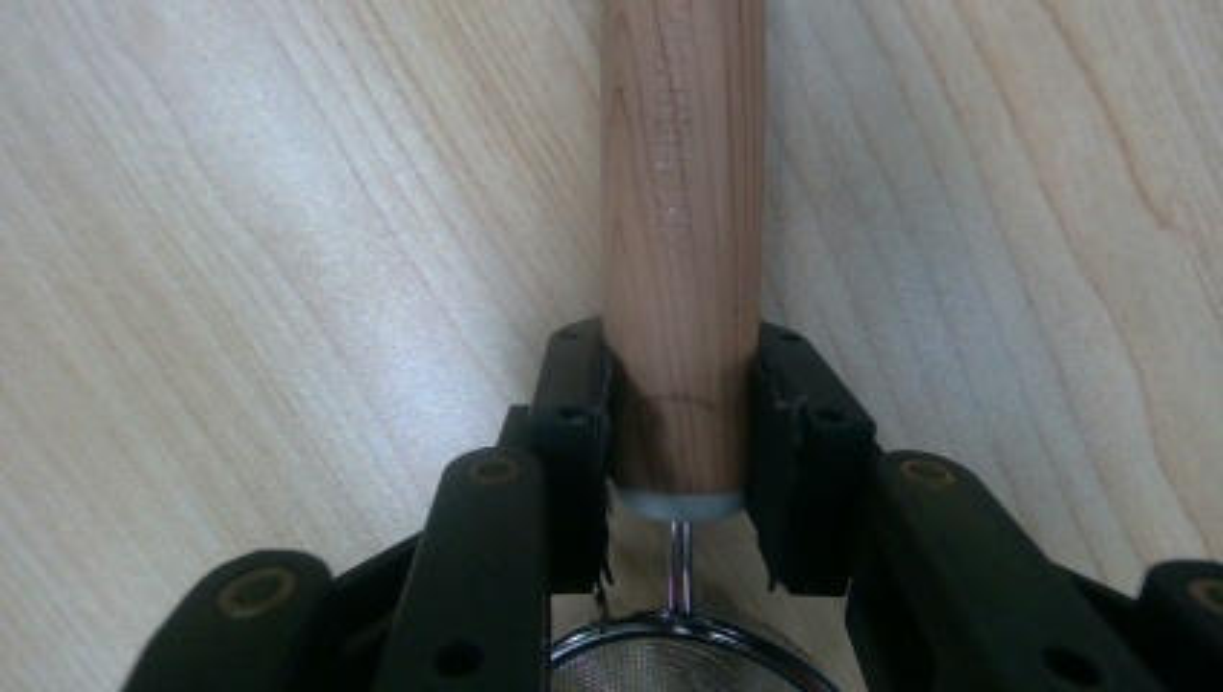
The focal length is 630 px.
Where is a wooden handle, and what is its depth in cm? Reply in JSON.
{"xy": [682, 217], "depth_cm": 8.3}
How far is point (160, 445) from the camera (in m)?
0.113
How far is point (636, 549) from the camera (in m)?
0.098
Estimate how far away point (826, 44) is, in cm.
10.8
